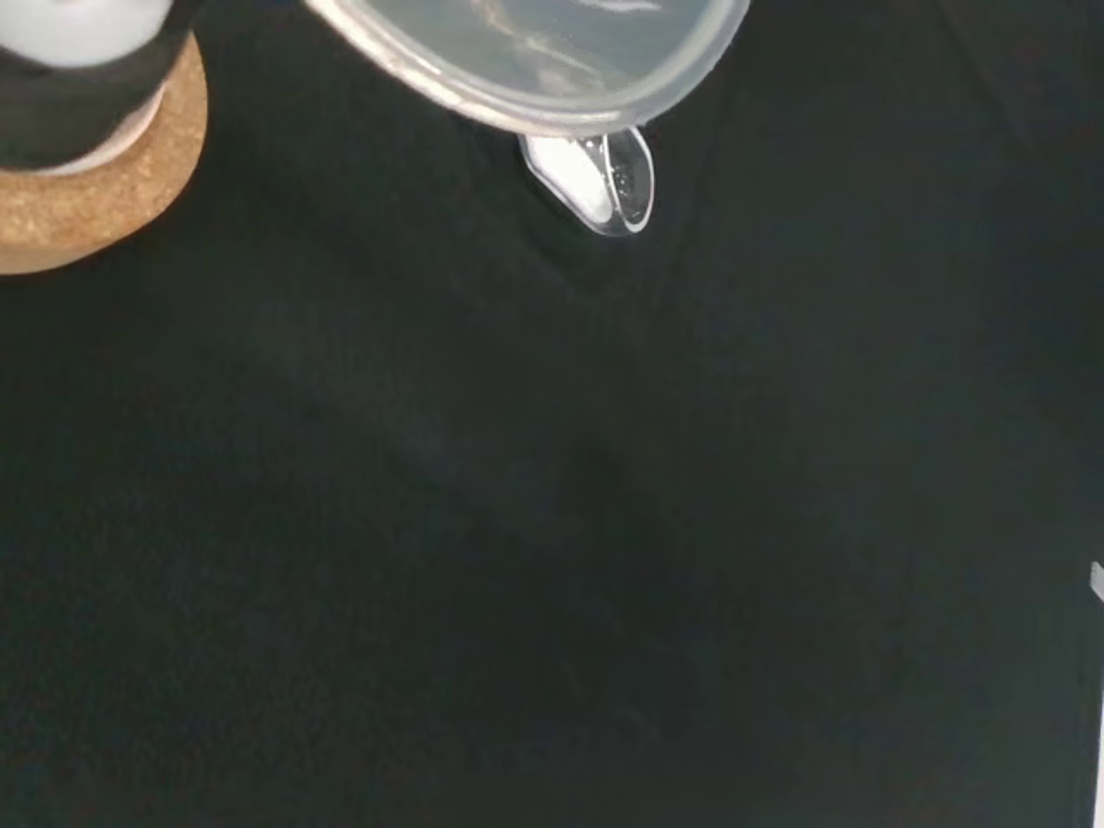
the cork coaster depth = 21.1 cm
